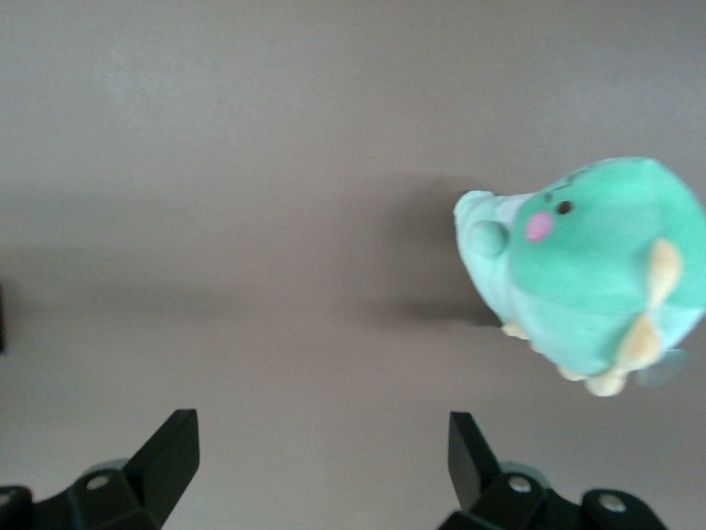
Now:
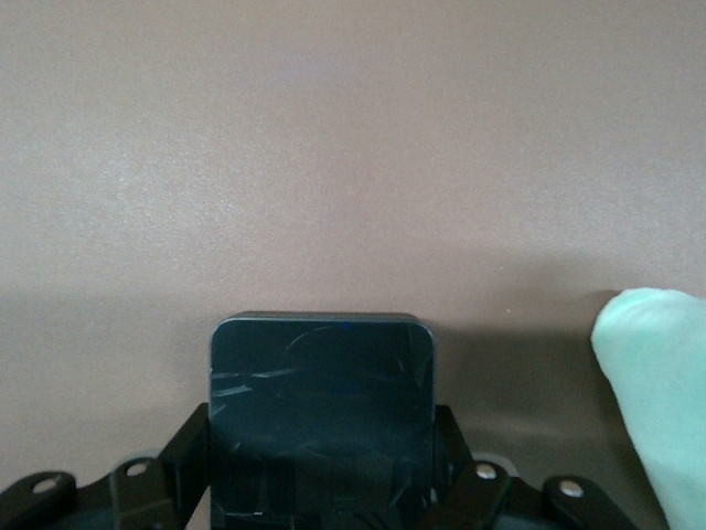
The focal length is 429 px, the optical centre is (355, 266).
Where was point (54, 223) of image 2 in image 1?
[223, 169]
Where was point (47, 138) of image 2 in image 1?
[215, 130]
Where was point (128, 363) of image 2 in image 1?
[261, 226]
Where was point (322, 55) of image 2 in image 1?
[333, 83]
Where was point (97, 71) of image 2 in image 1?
[232, 97]
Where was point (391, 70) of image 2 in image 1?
[365, 88]
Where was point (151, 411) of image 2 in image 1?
[272, 245]
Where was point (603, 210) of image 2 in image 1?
[464, 151]
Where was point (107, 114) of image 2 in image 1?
[239, 118]
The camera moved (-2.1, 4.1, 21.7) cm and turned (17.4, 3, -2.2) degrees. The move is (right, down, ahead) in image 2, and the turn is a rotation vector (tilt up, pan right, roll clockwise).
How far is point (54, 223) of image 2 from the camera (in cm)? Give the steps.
Same point in image 1: (223, 169)
Lens distortion: small
Corrected for the turn = (223, 169) rotated by (-17.4, -3, 2.2) degrees = (203, 295)
Shift in x = 203 − 54 = 149 px
Pixels from centre = 203 − 355 = -152 px
Depth = (focal length × move right − pixels from centre × move ahead) / shift = (429 × (-2.1) − (-152) × 21.7) / 149 = (-900.9 − (-3298.4)) / 149 = 2397.5 / 149 = 16.1 cm
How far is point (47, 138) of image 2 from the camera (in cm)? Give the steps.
Same point in image 1: (215, 130)
Lens distortion: small
Corrected for the turn = (215, 130) rotated by (-17.4, -3, 2.2) degrees = (200, 258)
Shift in x = 200 − 47 = 153 px
Pixels from centre = 200 − 355 = -155 px
Depth = (focal length × move right − pixels from centre × move ahead) / shift = (429 × (-2.1) − (-155) × 21.7) / 153 = (-900.9 − (-3363.5)) / 153 = 2462.6 / 153 = 16.1 cm
